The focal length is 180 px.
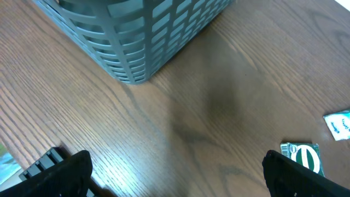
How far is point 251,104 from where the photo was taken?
36.8 centimetres

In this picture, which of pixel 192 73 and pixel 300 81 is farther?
pixel 300 81

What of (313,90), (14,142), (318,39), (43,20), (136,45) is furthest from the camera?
(318,39)

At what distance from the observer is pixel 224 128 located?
0.347m

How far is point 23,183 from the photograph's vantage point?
0.063m

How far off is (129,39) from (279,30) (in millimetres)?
406

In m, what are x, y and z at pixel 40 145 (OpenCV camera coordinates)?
(-0.235, 0.080, 0.303)

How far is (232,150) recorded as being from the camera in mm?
338

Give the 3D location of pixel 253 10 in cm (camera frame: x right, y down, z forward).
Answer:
(19.3, -22.2, 44.0)

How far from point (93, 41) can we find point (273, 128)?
0.355 m

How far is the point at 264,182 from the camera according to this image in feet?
1.075

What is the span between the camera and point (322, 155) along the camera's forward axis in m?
0.355

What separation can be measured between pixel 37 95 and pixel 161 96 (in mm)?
229

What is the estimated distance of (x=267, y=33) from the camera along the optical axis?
42.4 cm

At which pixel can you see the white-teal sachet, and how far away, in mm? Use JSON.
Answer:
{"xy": [341, 125], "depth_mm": 353}

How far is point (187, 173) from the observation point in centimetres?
31.7

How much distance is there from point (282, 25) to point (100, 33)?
1.475 ft

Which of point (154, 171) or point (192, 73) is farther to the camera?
point (192, 73)
